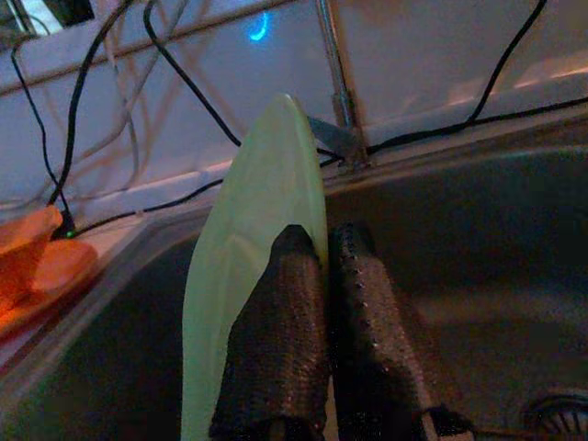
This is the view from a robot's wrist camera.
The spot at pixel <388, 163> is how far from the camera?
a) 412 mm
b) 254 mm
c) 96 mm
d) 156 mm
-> a
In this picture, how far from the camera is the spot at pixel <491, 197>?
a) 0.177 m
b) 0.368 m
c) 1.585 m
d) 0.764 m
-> b
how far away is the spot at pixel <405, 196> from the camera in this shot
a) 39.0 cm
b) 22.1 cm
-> a
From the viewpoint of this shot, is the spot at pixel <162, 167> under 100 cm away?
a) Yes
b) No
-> a
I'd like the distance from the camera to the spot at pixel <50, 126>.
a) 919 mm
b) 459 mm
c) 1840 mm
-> b
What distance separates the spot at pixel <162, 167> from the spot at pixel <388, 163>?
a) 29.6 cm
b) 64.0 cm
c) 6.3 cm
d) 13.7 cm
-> a
